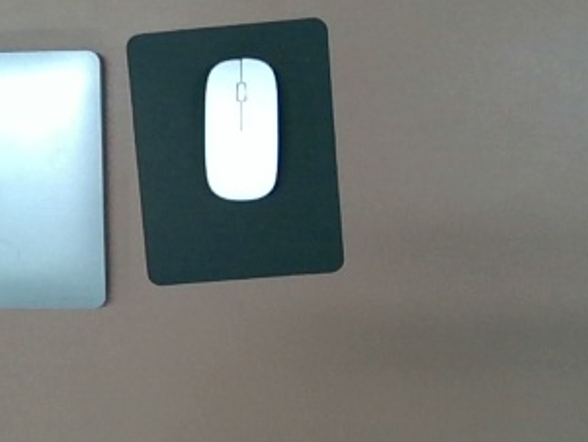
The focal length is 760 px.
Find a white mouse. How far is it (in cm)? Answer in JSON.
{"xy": [243, 124], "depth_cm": 60.7}
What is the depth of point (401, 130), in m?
0.62
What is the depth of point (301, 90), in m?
0.62
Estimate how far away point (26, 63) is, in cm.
61.6
